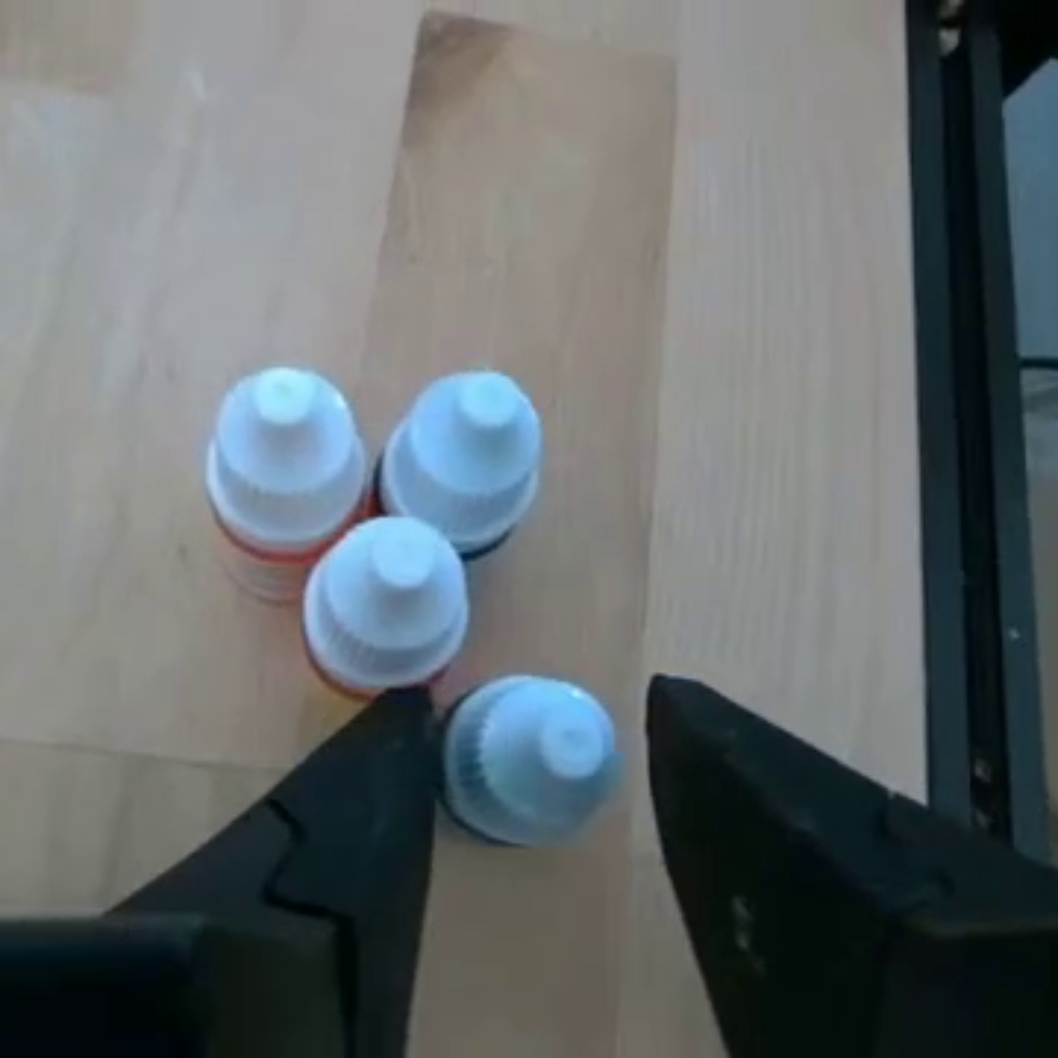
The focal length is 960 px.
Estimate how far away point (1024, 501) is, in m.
0.15
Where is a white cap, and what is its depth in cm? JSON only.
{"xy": [533, 759], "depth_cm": 8.6}
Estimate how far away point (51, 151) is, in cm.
14.7
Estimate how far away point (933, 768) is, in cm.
13.9
